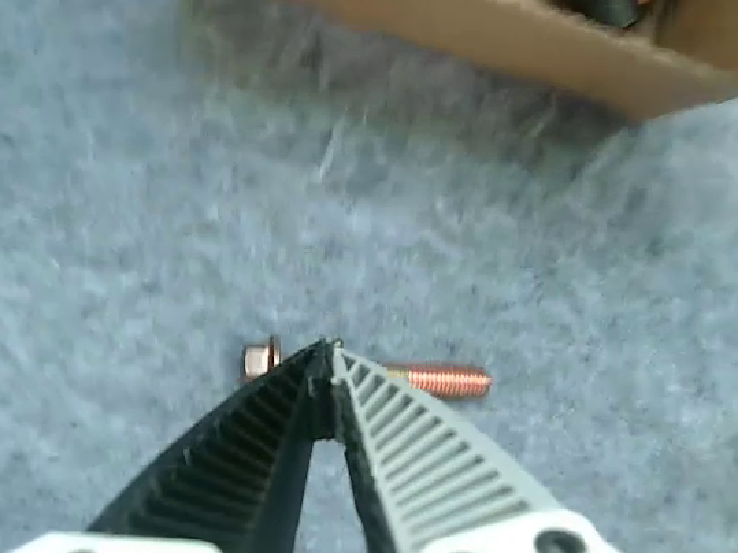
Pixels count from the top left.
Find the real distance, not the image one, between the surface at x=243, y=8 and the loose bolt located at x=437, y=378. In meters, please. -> Approximately 0.119 metres.
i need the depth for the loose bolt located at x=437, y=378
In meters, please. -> Approximately 0.183 metres.
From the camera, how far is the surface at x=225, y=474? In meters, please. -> Approximately 0.093 metres.
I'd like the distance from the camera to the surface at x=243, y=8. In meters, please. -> Approximately 0.171 metres.
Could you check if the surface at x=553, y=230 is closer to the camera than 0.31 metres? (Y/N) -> Y.
